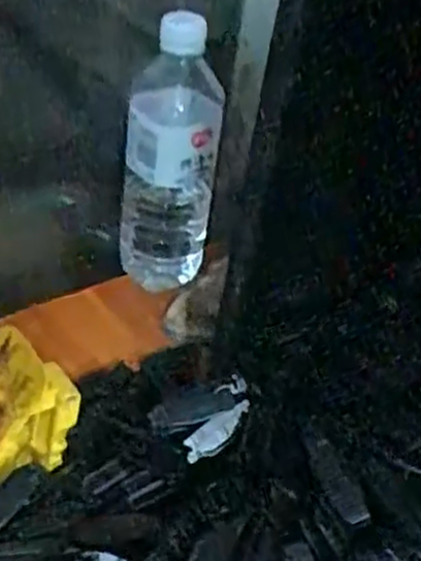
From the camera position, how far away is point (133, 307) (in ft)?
2.080

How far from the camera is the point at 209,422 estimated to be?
44.1 cm

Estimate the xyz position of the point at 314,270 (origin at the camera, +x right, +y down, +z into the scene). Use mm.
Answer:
(64, -5, 500)

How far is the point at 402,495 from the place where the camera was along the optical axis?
1.358 feet

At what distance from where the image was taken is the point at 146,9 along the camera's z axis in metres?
0.587

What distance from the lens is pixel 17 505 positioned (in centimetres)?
43.1

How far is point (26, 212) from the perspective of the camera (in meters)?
0.911

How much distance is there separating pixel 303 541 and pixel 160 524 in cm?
7.8

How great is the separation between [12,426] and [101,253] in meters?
0.309

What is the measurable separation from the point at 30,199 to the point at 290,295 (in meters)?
0.458

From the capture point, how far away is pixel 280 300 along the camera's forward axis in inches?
20.04

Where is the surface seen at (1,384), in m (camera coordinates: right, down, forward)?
(-0.118, 0.059, 0.438)

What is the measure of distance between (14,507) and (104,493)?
52 mm

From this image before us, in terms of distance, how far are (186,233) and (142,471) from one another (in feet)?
0.875

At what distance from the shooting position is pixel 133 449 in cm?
44.4

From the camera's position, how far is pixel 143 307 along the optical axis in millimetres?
635

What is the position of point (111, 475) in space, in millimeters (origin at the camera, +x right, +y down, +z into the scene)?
(-55, 110, 434)

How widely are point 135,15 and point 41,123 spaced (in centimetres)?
23.9
